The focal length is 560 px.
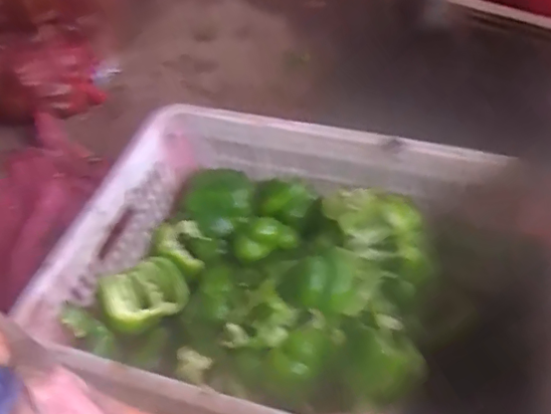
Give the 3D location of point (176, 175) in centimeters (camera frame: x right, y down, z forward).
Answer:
(-13.4, -4.3, 75.8)

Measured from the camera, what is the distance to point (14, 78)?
1.06 metres

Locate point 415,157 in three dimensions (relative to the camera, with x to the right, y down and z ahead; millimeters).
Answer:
(162, -57, 647)

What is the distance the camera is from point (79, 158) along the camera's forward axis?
1.07 meters

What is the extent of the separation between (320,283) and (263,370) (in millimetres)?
106

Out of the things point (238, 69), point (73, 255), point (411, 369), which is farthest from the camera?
point (238, 69)

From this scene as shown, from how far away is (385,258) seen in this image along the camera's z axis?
62.6cm

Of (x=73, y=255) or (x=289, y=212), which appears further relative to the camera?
(x=289, y=212)

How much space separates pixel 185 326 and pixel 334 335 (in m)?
0.17

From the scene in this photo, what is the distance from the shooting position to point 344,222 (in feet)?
2.13

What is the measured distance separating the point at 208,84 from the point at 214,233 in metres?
0.58

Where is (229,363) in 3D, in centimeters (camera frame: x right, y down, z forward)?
(-4.9, 16.8, 60.1)

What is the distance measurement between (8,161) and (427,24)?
0.86 m

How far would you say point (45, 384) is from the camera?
7.48 inches

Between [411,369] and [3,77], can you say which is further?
[3,77]

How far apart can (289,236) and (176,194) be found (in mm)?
177

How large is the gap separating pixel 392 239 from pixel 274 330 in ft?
0.54

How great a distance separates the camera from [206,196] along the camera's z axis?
2.437ft

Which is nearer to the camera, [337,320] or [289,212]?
[337,320]

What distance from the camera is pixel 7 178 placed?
39.83 inches

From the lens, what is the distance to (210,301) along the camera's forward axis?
1.962 feet

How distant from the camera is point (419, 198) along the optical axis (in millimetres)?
662

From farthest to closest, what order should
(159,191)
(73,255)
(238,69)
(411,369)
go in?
1. (238,69)
2. (159,191)
3. (73,255)
4. (411,369)
